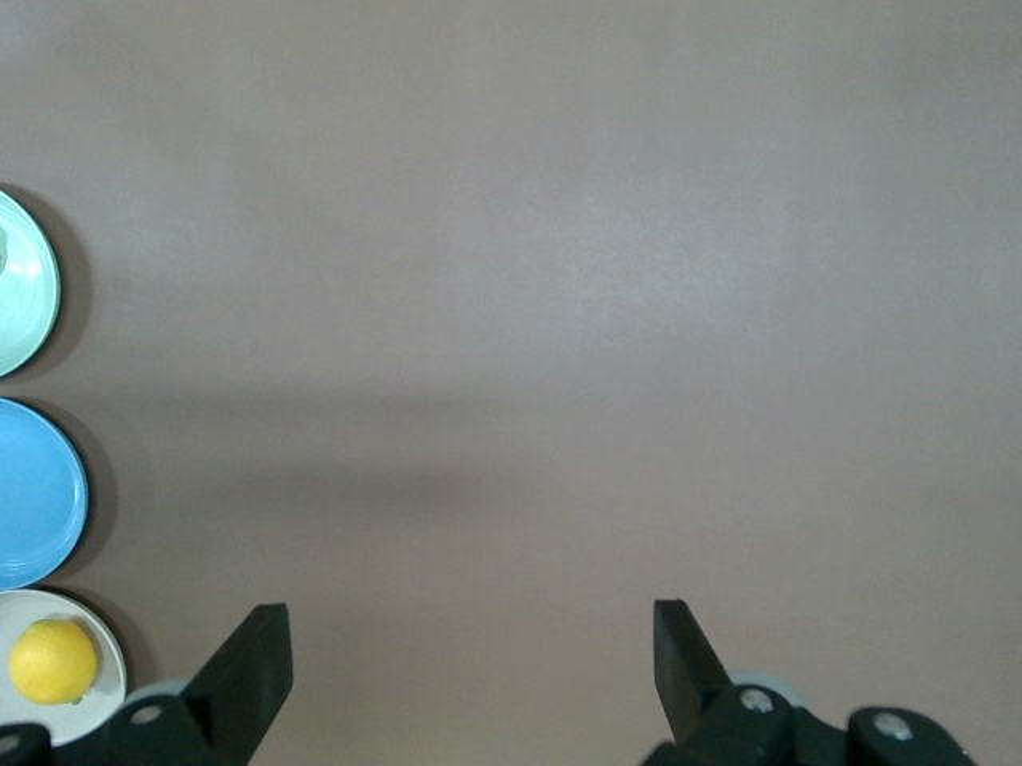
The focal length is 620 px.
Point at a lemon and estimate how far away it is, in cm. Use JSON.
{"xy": [51, 661], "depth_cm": 58.4}
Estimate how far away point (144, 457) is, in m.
0.615
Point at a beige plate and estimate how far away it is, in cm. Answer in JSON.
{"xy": [110, 647], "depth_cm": 61.4}
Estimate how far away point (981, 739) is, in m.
0.621
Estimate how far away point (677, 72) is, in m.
0.567
